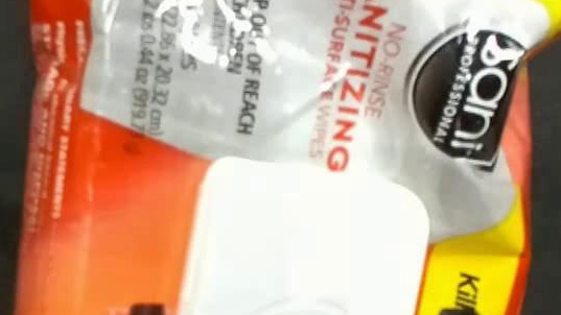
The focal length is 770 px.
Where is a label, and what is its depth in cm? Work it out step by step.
Position in the image: (317, 47)
Endpoints: (92, 18), (507, 101)
Size in pixels = sqrt((507 - 92)^2 + (101 - 18)^2) = 423 px
Real size ≈ 9.9 cm
Distance = focal length * real size / size in pixels = 770 * 9.9 / 423 = 18.0 cm
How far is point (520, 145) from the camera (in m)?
0.19
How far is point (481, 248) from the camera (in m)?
0.19
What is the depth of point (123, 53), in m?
0.18
